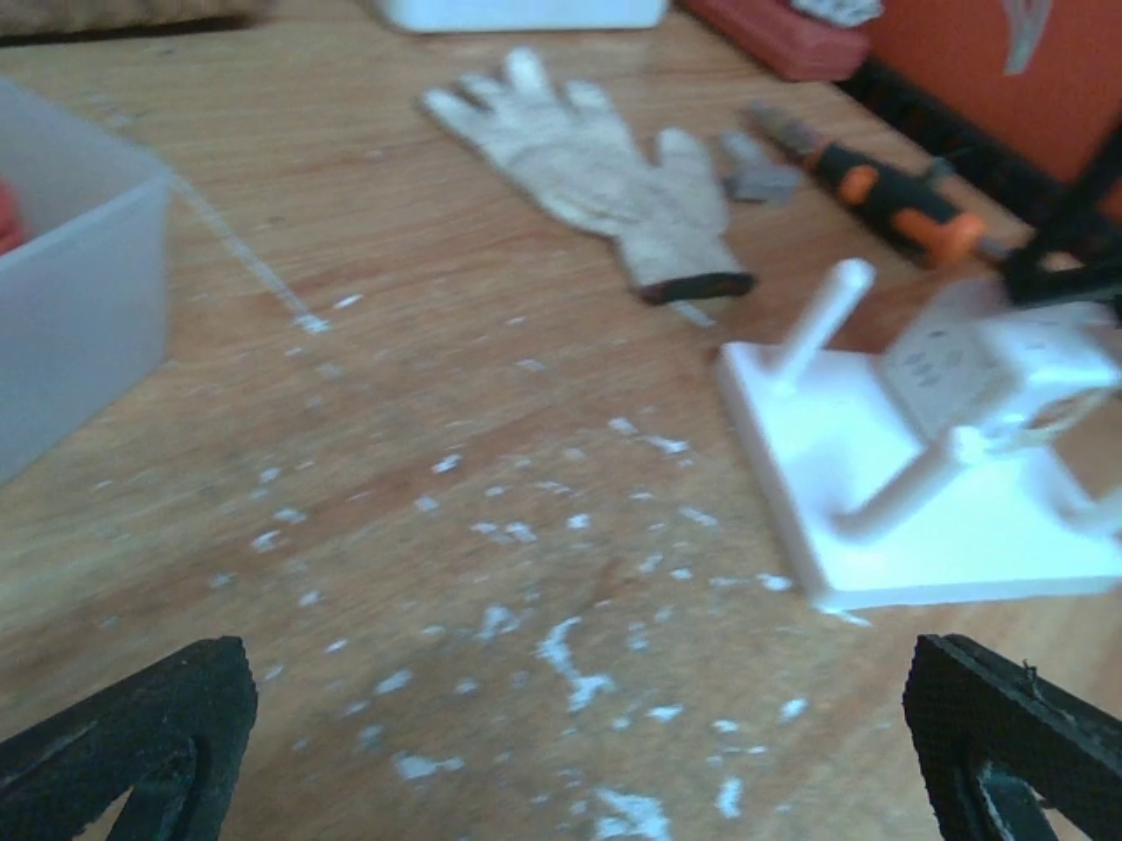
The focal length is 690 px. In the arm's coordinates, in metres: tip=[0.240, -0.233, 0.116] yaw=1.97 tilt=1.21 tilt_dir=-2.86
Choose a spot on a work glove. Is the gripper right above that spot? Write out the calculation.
Work glove: at (567, 149)
Spot straight below the gripper: (462, 835)
Offset right in the picture ≈ 0.019 m
Offset up in the picture ≈ 0.337 m
Picture right, in the arm's axes = (cos(yaw), sin(yaw)) = (cos(1.97), sin(1.97)) = (-0.389, 0.921)
Picture up, in the arm's axes = (-sin(yaw), cos(yaw)) = (-0.921, -0.389)
Move = offset right × picture right + offset up × picture up = 0.019 × (-0.389, 0.921) + 0.337 × (-0.921, -0.389) = (-0.318, -0.114) m
New position = tip + move = (0.240, -0.233) + (-0.318, -0.114) = (-0.078, -0.347) m
Distance to move = √((-0.318)² + (-0.114)²) = 0.338 m
Lined up (within 0.02 m)? 0.338 ≥ 0.02, so no
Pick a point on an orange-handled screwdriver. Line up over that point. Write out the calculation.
Orange-handled screwdriver: at (898, 202)
Spot straight below the gripper: (462, 835)
Offset right in the picture ≈ 0.230 m
Offset up in the picture ≈ 0.355 m
Picture right, in the arm's axes = (cos(yaw), sin(yaw)) = (cos(1.97), sin(1.97)) = (-0.389, 0.921)
Picture up, in the arm's axes = (-sin(yaw), cos(yaw)) = (-0.921, -0.389)
Move = offset right × picture right + offset up × picture up = 0.230 × (-0.389, 0.921) + 0.355 × (-0.921, -0.389) = (-0.416, 0.074) m
New position = tip + move = (0.240, -0.233) + (-0.416, 0.074) = (-0.176, -0.159) m
Distance to move = √((-0.416)² + 0.074²) = 0.423 m
Lined up before the move (within 0.02 m)? 0.423 ≥ 0.02, so no
